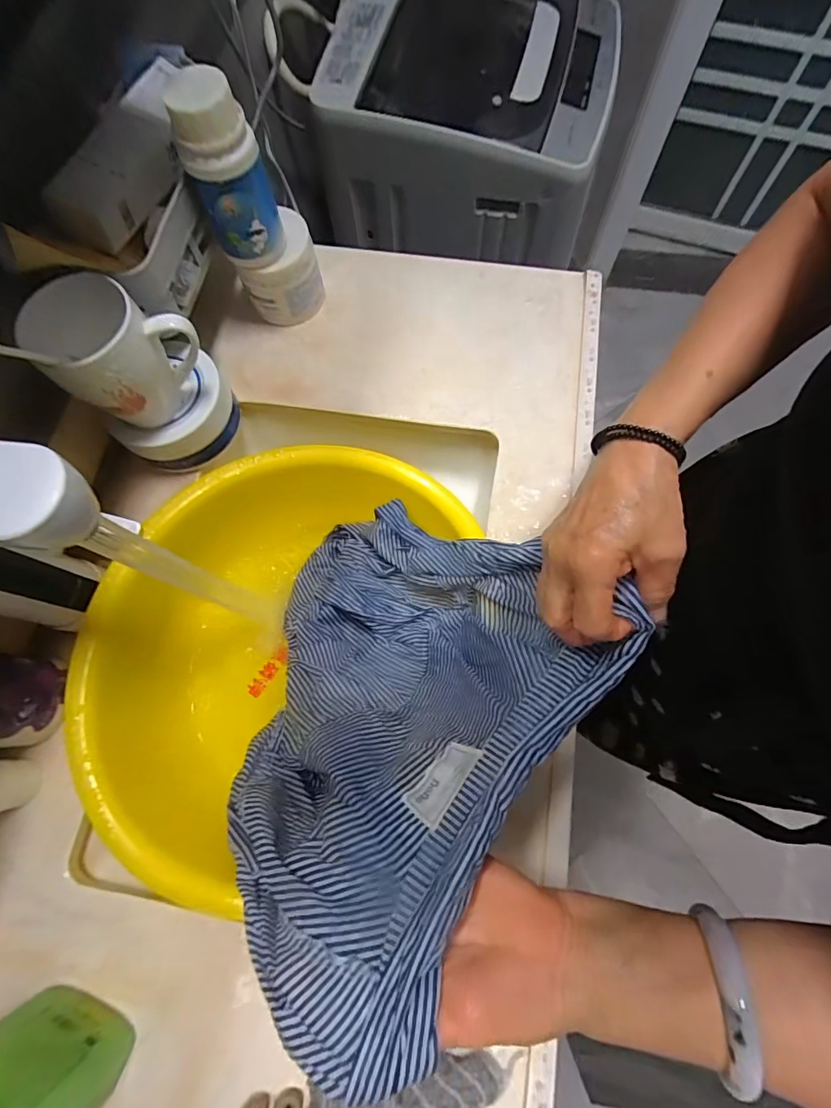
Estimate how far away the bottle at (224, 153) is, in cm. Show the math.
Endpoints: (187, 66), (261, 267)
Actual size ~ 18.2 cm
Size in pixels = sqrt((261 - 187)**2 + (267 - 66)**2) = 214 px
Focal length ~ 460 px
Depth = focal length * actual size / size in pixels = 460 * 18.2 / 214 = 39.1 cm
